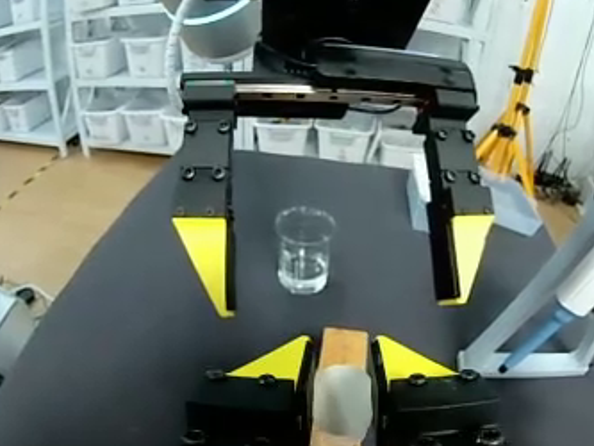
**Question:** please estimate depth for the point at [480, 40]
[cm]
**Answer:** around 146.5 cm

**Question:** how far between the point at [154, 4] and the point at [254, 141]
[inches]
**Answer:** around 37.6 in

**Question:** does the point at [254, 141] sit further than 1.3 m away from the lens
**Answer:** yes

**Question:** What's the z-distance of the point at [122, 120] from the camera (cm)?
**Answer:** around 204.4 cm

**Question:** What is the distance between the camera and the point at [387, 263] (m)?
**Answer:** around 0.480 m

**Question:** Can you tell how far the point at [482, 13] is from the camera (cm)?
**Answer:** around 164.2 cm

